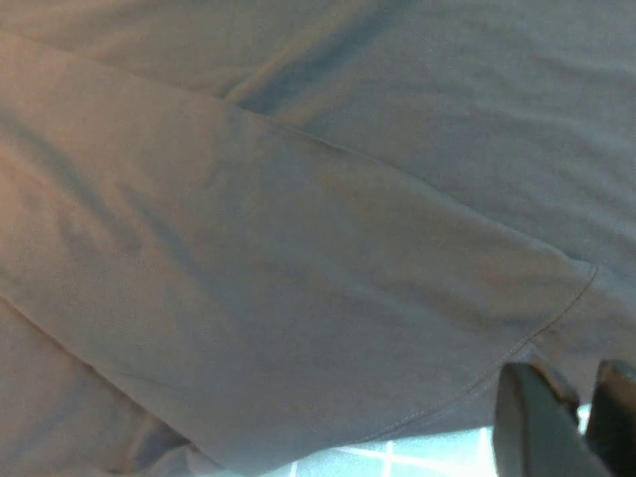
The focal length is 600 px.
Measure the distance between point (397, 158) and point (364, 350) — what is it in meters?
0.117

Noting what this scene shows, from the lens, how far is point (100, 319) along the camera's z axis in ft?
1.125

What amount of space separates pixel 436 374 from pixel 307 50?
21.5 cm

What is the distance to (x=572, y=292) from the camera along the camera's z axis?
33.4 centimetres

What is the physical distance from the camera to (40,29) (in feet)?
1.314

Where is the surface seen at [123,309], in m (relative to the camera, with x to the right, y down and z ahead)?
(-0.109, 0.040, 0.344)

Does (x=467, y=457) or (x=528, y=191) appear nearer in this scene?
(x=467, y=457)

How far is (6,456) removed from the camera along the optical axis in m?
0.326

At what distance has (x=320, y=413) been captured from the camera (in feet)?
1.056

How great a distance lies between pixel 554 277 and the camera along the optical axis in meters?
0.337

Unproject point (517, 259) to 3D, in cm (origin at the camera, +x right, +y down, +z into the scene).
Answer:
(11.4, 1.2, 34.0)

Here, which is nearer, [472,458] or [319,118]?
[472,458]

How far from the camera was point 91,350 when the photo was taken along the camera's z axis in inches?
13.32

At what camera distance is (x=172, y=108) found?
0.379m

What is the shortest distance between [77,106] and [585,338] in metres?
0.331

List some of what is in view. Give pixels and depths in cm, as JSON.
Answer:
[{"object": "shirt", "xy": [238, 232], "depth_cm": 35.4}]

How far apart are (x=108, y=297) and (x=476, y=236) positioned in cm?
21.3
